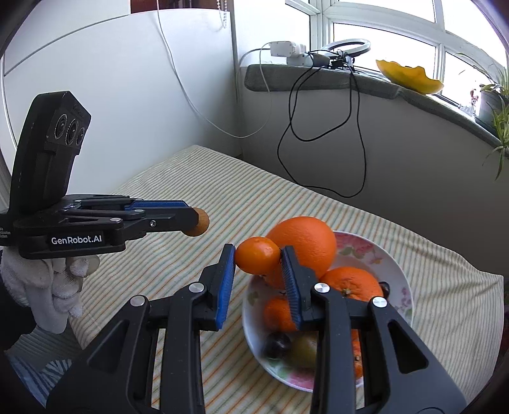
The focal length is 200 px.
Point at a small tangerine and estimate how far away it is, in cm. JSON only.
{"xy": [257, 259], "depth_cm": 10.9}
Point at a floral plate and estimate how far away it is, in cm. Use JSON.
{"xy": [394, 274], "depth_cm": 16.5}
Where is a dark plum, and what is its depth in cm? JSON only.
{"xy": [277, 345], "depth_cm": 11.7}
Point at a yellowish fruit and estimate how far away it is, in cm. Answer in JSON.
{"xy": [303, 348], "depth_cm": 11.8}
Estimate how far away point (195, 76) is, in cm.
41.8
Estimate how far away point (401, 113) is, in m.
0.30
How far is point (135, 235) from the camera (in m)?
0.10
